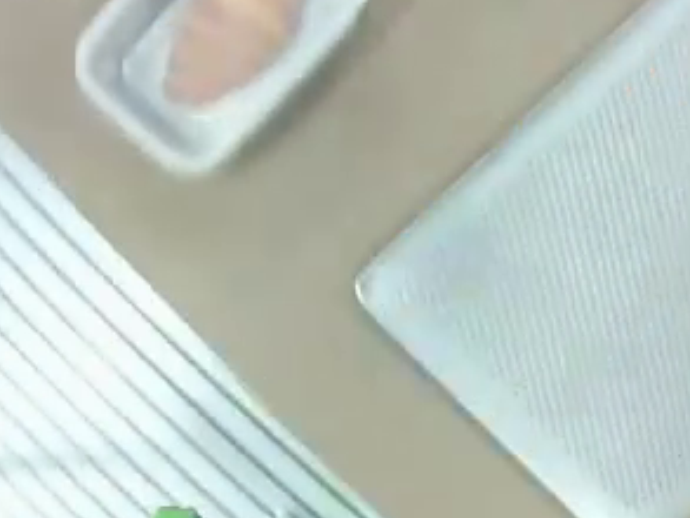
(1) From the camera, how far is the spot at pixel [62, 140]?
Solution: 0.627 metres
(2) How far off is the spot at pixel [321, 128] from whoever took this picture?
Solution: 0.607 metres
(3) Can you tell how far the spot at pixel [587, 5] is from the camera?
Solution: 0.577 metres
